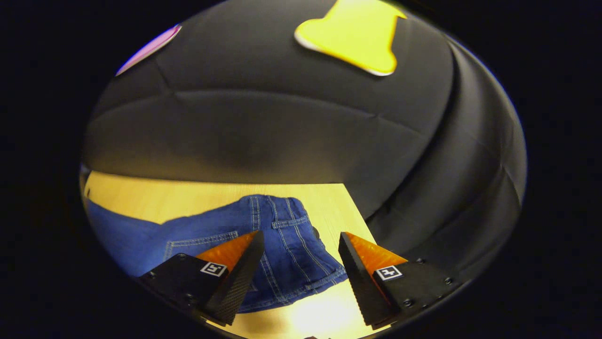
From the camera's point of view, how much farther is pixel [320, 181] than pixel [246, 137] (mm)? Number only.
179
From the camera's point of view, how much farther is pixel [416, 181] than pixel [337, 73] (mm)? Number only.
227
From the camera's point of view, how much farther is pixel [194, 176] than pixel [201, 81] (mm)? Number only.
155
